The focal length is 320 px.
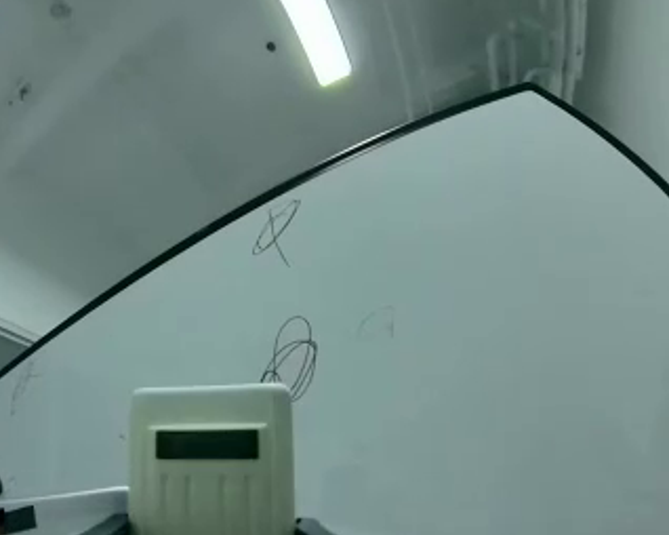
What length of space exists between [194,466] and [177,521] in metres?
0.02

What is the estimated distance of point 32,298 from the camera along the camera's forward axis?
1.24 m

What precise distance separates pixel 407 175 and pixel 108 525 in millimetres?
465

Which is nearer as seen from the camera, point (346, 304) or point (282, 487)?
point (282, 487)

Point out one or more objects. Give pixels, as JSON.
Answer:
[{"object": "whiteboard", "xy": [558, 319]}]

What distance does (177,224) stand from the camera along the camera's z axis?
8.455 ft

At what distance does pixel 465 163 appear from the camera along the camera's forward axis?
1.456 ft

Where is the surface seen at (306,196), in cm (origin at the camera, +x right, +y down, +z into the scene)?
(-3.7, -9.8, 46.3)

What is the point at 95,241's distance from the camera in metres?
2.06

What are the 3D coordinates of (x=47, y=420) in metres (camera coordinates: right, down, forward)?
(-0.440, 0.218, 0.319)

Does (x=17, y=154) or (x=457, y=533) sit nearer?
(x=457, y=533)

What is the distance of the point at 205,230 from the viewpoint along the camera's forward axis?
46.9 cm

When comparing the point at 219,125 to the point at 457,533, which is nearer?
the point at 457,533

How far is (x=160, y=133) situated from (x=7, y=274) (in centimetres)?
140.0

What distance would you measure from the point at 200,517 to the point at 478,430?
0.831ft

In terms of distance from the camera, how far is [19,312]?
1.10m

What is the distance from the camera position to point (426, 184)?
0.43m

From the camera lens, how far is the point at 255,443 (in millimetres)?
86
